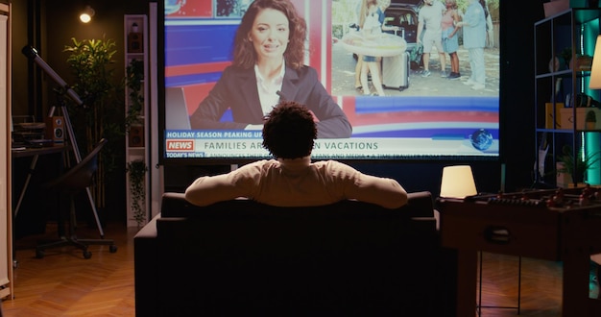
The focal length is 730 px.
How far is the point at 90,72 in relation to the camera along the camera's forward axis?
6.54 meters

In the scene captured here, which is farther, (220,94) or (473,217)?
(220,94)

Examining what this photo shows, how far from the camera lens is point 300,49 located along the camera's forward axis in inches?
219

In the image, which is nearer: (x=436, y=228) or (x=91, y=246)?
(x=436, y=228)

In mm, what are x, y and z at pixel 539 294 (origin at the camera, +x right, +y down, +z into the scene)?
(1421, 809, 4340)

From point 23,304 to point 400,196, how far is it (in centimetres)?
251

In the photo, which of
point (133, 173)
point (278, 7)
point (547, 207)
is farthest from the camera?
point (133, 173)

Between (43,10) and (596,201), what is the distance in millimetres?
5779

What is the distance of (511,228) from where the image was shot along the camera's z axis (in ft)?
8.45

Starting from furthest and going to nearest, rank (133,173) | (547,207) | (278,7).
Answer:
(133,173) → (278,7) → (547,207)

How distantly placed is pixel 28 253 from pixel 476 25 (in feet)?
12.6

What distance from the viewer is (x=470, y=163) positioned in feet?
20.3

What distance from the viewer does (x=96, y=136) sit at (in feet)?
21.9

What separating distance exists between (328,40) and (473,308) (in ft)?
10.6

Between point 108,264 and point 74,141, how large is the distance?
4.34 ft

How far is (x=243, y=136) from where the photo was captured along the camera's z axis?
5.55 m

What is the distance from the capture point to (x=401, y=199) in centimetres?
273

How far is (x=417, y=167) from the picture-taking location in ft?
21.7

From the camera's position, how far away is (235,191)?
9.02 ft

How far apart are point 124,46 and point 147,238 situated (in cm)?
454

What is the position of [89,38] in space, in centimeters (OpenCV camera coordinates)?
(-203, -115, 702)

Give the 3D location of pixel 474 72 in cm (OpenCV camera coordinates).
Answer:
(133, -66, 557)

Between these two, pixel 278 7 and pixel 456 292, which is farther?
pixel 278 7
